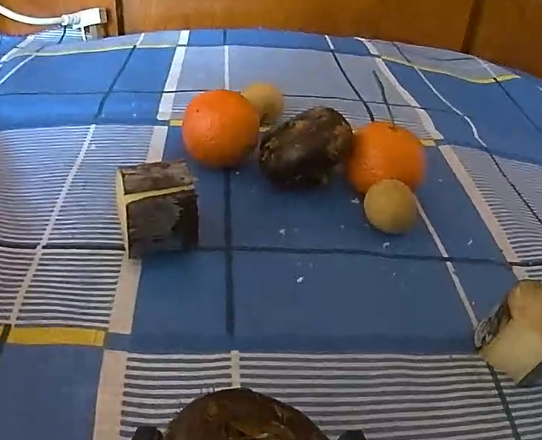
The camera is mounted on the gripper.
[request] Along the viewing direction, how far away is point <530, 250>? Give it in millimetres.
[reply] Approximately 208 mm
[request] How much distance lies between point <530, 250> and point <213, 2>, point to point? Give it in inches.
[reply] Approximately 15.2 in
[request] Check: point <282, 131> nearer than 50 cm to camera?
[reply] Yes
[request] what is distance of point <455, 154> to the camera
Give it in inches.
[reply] Approximately 10.8 in
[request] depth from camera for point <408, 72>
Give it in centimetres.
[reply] Approximately 38.4 cm
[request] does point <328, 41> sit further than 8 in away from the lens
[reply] Yes
